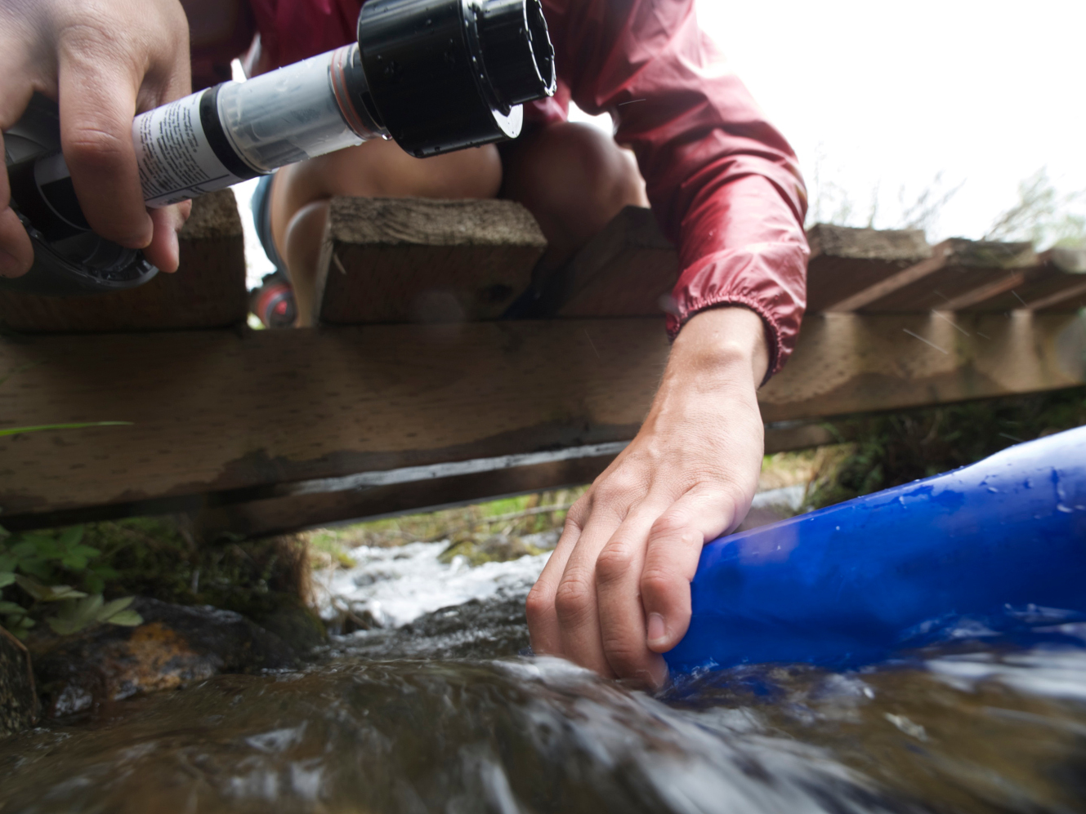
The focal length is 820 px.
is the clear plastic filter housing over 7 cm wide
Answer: no
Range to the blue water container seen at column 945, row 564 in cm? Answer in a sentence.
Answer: I'd say 28.5 cm.
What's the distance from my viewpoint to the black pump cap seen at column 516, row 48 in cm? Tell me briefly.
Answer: Somewhere near 33.6 cm.
